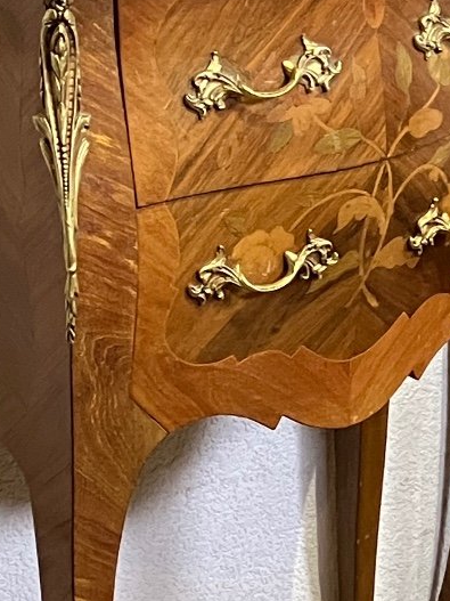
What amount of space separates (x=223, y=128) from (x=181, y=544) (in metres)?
0.63

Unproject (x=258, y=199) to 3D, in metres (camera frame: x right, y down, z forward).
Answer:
(0.02, -0.06, 1.17)

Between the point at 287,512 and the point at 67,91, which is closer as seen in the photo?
the point at 67,91

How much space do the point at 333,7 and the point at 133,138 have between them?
0.54ft

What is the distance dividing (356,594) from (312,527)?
0.28 ft

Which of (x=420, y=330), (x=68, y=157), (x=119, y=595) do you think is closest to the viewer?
(x=68, y=157)

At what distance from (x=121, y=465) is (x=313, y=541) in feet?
2.11

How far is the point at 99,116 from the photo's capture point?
1099 millimetres

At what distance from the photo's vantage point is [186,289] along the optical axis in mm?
1155

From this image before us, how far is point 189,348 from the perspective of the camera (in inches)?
46.3

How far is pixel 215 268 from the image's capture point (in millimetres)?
1160

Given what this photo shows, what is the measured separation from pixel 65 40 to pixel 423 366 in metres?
0.41

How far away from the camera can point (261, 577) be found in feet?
5.78

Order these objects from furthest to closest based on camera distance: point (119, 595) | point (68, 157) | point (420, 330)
1. point (119, 595)
2. point (420, 330)
3. point (68, 157)

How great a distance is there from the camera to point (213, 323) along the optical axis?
1.18 meters

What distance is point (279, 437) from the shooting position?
1724mm

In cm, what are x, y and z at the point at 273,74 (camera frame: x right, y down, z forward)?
(3, -14, 116)

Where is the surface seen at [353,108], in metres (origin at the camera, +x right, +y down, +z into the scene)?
(0.08, -0.12, 1.20)

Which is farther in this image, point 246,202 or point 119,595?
point 119,595

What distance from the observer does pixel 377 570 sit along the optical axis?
1.86 m

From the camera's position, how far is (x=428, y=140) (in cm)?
125

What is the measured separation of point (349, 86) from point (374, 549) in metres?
0.72

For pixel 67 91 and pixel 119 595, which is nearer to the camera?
pixel 67 91
